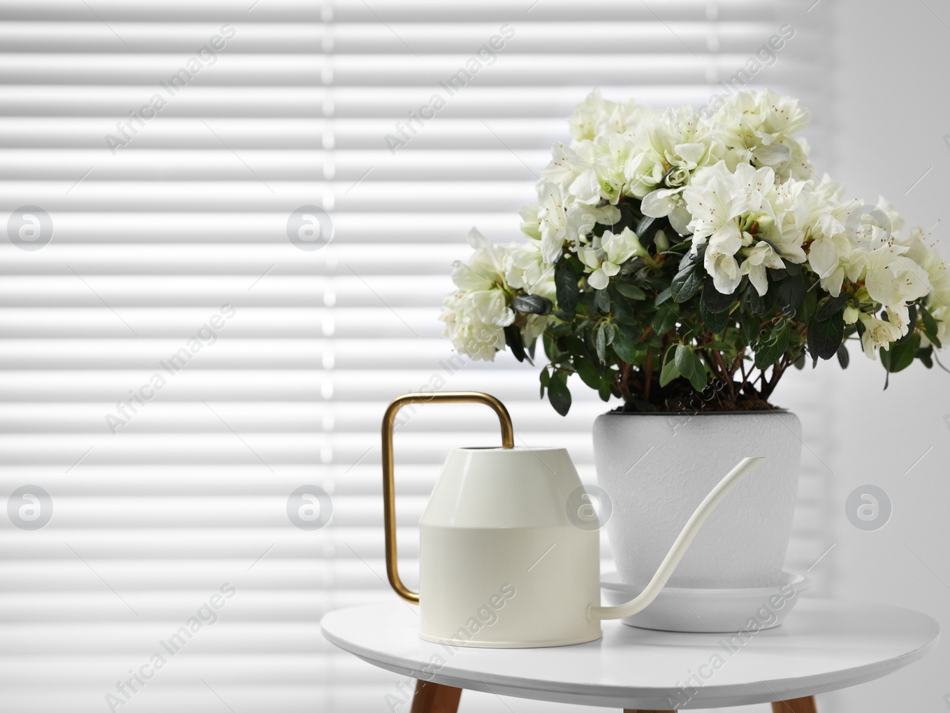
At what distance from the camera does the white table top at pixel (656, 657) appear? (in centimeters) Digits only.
76.4
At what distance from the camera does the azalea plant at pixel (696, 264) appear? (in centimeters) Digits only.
76.5
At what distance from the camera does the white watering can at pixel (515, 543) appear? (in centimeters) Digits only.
76.4
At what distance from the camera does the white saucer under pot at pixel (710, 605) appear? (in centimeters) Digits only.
81.2
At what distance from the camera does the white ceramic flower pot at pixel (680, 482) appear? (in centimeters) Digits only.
82.5
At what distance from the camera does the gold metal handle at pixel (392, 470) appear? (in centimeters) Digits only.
84.6
